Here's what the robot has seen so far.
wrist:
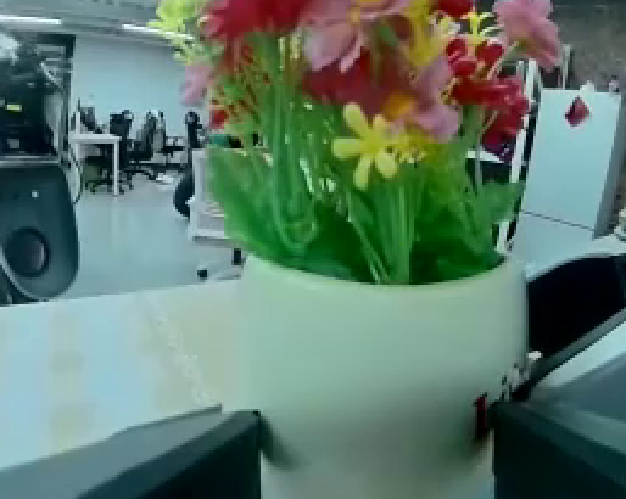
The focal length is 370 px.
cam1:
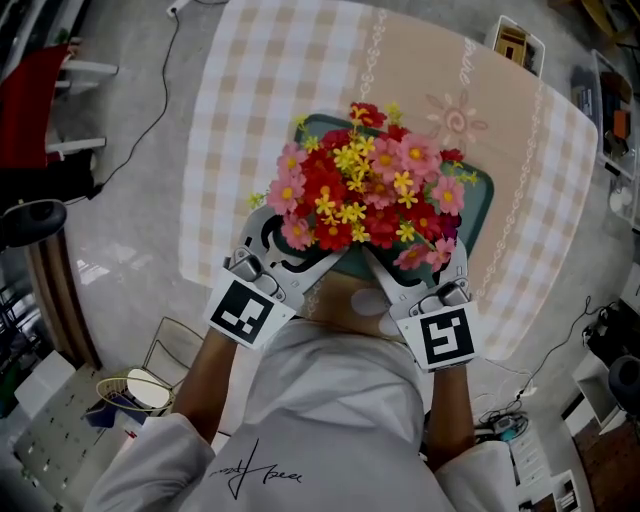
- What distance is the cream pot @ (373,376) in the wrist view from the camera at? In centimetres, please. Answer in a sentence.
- Seen from the camera, the cream pot @ (373,376) in the wrist view lies at a depth of 8.2 cm.
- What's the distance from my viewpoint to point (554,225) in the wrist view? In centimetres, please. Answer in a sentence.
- From the lens, point (554,225) in the wrist view is about 194.8 cm away.
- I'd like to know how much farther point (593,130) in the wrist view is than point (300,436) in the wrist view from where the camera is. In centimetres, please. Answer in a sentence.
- Seen from the camera, point (593,130) in the wrist view lies further off than point (300,436) in the wrist view by about 157.8 cm.
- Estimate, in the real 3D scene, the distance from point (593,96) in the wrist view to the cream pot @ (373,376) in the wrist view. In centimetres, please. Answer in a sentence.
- The actual distance between point (593,96) in the wrist view and the cream pot @ (373,376) in the wrist view is close to 241.0 cm.
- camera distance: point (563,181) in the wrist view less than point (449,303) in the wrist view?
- Nope
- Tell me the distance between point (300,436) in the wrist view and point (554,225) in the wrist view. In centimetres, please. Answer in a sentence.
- Measured point to point, point (300,436) in the wrist view and point (554,225) in the wrist view are 238.2 cm apart.
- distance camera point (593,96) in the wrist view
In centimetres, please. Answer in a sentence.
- The distance from the camera to point (593,96) in the wrist view is 163.9 cm.
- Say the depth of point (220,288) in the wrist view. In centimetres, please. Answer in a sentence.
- Relative to the camera, point (220,288) in the wrist view sits at a depth of 43.9 cm.
